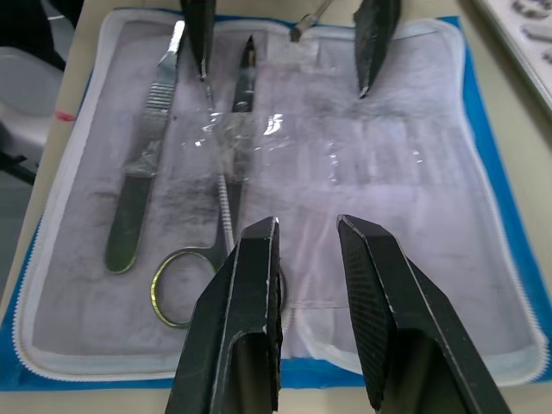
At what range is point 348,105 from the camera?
0.517ft

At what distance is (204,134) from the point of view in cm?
14.4

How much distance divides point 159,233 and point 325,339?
0.227ft

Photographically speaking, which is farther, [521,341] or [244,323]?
[521,341]

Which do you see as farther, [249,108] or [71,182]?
[249,108]

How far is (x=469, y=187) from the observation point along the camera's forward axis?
0.469ft

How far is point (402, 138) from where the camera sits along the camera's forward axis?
15.2cm

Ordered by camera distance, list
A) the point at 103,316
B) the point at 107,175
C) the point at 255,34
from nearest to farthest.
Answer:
the point at 103,316, the point at 107,175, the point at 255,34

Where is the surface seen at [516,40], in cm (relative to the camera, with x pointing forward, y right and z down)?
(19.2, 13.6, -9.1)

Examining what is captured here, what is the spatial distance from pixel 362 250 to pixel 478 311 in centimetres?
7.3

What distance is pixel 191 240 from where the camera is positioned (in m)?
0.124

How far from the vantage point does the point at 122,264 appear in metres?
0.118

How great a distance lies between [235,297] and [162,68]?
0.131 m

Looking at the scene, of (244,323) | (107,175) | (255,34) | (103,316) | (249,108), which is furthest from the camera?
(255,34)

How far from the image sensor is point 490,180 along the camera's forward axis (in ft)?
0.484

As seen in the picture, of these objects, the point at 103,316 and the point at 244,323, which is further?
the point at 103,316

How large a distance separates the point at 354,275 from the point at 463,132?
0.361ft

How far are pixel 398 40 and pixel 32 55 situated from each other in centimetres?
32.4

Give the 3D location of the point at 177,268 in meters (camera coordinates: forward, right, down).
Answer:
(0.119, -0.035, 0.023)

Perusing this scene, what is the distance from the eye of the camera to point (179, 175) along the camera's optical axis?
134 mm

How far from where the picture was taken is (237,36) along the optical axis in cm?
17.2

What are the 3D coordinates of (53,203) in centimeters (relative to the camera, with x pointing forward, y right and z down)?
(12.5, -8.2, 0.1)

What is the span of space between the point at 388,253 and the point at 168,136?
105 mm
